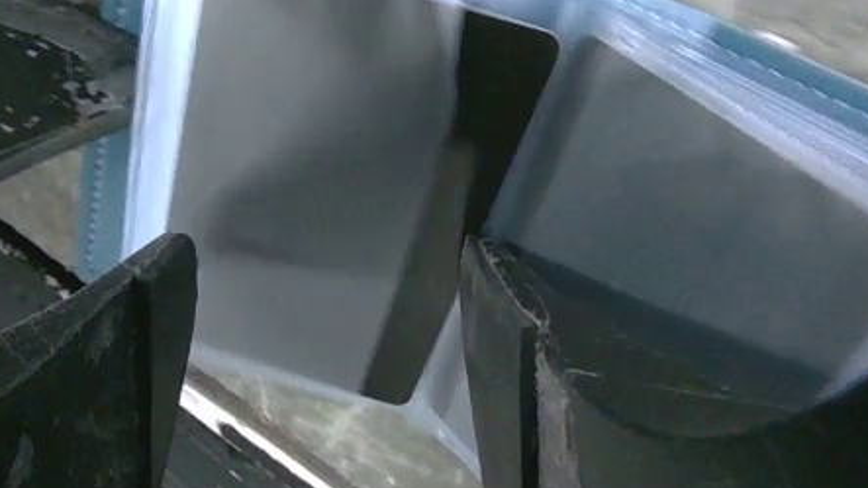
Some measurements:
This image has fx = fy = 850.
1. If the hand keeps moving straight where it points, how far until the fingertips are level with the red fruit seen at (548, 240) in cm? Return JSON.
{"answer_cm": null}
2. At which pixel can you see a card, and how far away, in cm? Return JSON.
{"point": [318, 146], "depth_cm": 14.1}
